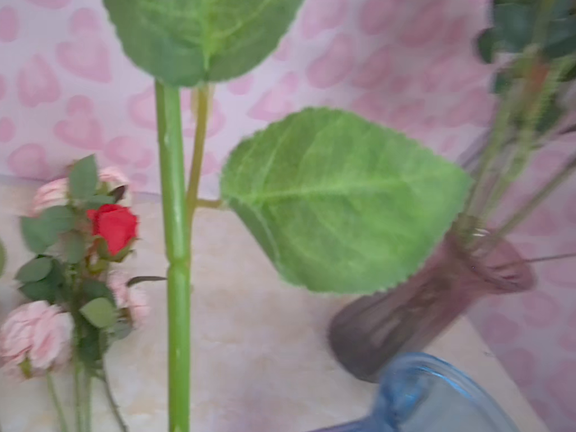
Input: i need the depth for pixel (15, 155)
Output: around 44 cm
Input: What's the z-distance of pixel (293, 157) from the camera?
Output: around 8 cm
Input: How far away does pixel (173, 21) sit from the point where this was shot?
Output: around 6 cm
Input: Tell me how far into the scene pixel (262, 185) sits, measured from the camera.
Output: around 7 cm
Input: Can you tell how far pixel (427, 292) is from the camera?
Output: around 48 cm
